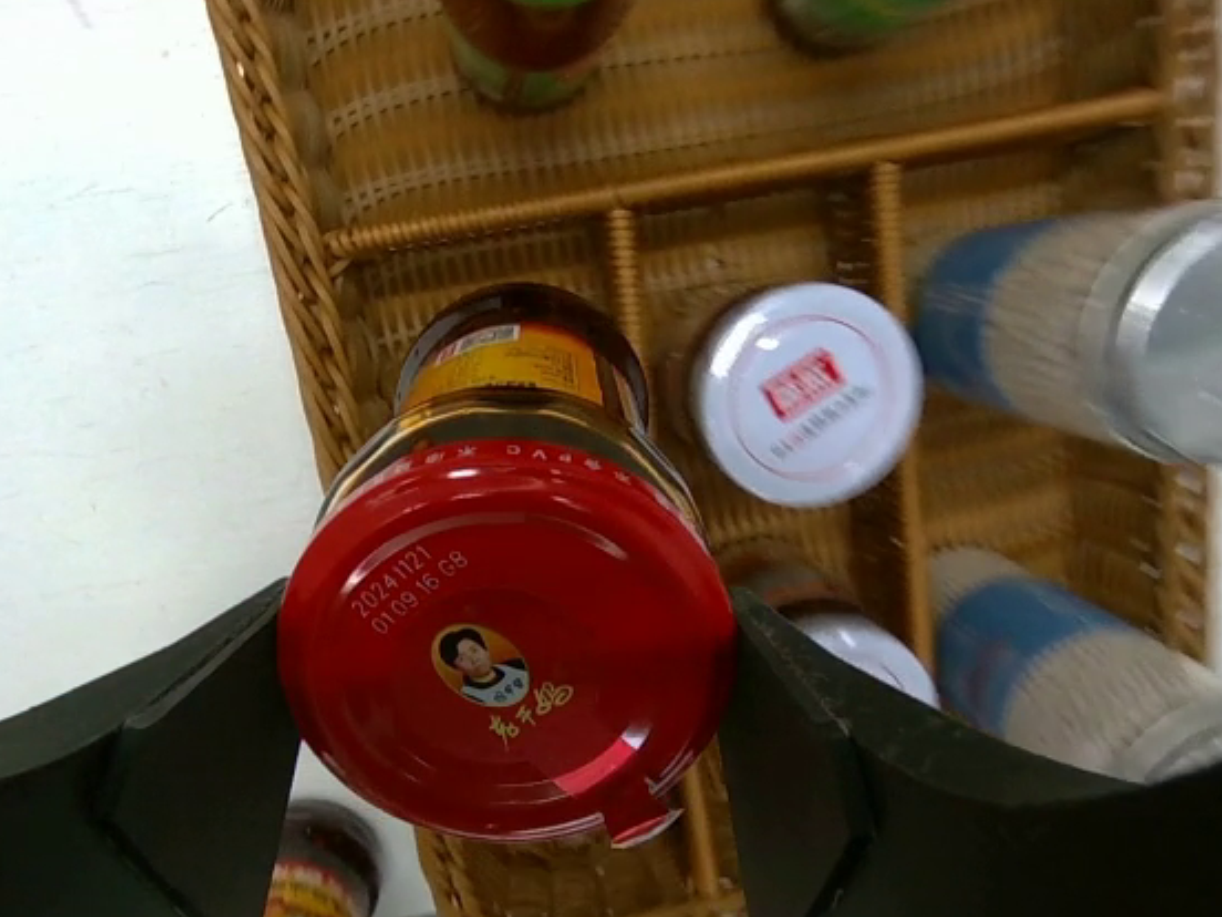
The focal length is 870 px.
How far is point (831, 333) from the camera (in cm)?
23.4
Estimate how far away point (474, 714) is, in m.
0.120
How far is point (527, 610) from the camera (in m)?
0.115
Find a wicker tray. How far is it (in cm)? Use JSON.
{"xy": [975, 127], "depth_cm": 26.1}
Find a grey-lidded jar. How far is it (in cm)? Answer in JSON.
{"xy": [1099, 326], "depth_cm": 19.2}
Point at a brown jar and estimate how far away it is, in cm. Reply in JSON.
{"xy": [527, 32], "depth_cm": 19.7}
